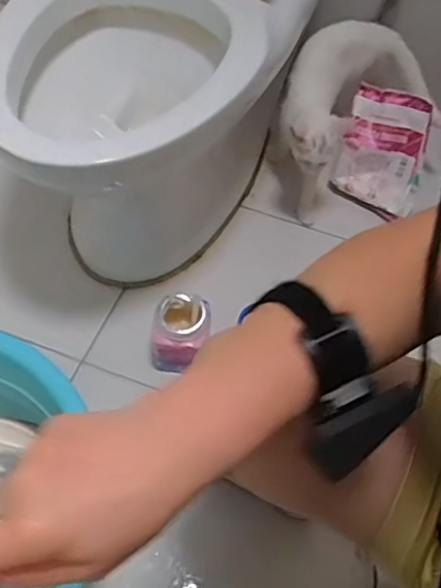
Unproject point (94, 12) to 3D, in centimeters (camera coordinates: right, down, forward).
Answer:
(-17.6, -39.4, 83.6)

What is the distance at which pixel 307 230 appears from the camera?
1.04 metres

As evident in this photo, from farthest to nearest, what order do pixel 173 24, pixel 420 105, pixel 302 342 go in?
1. pixel 420 105
2. pixel 173 24
3. pixel 302 342

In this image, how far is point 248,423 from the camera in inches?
12.99

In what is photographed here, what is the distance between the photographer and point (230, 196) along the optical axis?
3.240 feet

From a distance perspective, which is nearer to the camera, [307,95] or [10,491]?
[10,491]

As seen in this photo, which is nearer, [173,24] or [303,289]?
[303,289]

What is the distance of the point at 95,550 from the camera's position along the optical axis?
304 millimetres

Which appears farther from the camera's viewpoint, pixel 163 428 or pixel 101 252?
pixel 101 252

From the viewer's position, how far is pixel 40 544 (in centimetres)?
29.8

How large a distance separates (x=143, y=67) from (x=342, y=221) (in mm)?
416

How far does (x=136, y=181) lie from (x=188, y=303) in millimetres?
192

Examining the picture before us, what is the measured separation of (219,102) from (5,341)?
0.46 m

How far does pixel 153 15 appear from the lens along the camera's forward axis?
845 millimetres

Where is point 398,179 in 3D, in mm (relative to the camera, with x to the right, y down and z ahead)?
(309, -199, 1032)

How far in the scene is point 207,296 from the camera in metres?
1.01

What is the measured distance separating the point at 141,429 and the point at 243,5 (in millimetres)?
667

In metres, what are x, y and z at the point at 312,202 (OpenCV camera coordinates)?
(0.168, -0.168, 1.089)

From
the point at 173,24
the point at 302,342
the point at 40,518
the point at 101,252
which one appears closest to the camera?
the point at 40,518

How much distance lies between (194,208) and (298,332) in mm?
615

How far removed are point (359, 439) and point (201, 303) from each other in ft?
1.73

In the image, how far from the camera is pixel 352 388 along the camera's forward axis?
0.35 m

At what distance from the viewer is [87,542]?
0.30 meters
